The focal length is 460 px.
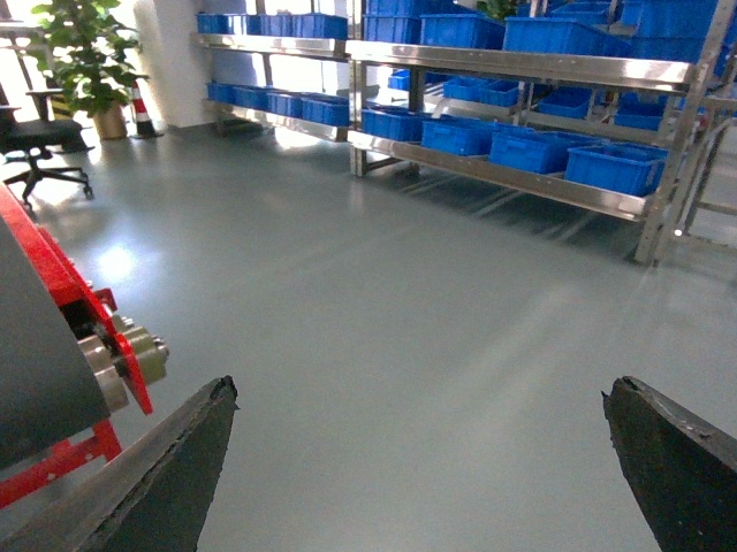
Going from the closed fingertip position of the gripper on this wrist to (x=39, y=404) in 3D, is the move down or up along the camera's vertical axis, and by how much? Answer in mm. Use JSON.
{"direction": "down", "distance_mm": 87}

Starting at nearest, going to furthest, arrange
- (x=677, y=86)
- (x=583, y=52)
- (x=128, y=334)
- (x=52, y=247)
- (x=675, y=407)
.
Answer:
1. (x=675, y=407)
2. (x=128, y=334)
3. (x=52, y=247)
4. (x=677, y=86)
5. (x=583, y=52)

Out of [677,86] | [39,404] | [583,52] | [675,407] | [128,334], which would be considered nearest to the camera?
[675,407]

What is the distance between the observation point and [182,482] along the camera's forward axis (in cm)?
7.7

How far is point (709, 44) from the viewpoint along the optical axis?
181.3 centimetres

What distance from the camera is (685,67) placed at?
1.791 m

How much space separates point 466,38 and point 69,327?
243.2 centimetres

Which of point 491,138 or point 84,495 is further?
point 491,138

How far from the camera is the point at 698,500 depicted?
3.03 inches

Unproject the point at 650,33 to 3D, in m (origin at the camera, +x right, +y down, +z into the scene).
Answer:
(1.316, -1.223, 2.240)

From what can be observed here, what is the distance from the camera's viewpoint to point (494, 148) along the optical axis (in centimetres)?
251.2

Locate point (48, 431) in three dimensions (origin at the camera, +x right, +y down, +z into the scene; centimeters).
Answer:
(-30.7, 13.7, 43.1)

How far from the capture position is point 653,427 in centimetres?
8.6

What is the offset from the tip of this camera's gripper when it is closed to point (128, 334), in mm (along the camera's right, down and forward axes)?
(-283, 31, 407)

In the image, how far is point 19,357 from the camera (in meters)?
0.447

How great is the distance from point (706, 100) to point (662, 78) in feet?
0.744

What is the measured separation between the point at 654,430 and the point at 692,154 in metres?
2.431

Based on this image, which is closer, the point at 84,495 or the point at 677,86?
the point at 84,495

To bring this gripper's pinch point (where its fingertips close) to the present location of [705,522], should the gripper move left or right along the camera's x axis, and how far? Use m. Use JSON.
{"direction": "right", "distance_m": 0.044}

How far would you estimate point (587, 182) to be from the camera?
7.259 feet

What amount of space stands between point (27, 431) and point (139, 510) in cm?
46.3

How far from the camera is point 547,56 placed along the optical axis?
211.8 centimetres

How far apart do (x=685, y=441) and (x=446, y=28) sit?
2759 millimetres

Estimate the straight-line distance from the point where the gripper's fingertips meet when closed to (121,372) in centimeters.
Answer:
47.5

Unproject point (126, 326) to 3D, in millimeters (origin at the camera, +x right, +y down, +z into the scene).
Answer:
(-287, 46, 526)

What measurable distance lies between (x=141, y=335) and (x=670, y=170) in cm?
227.8
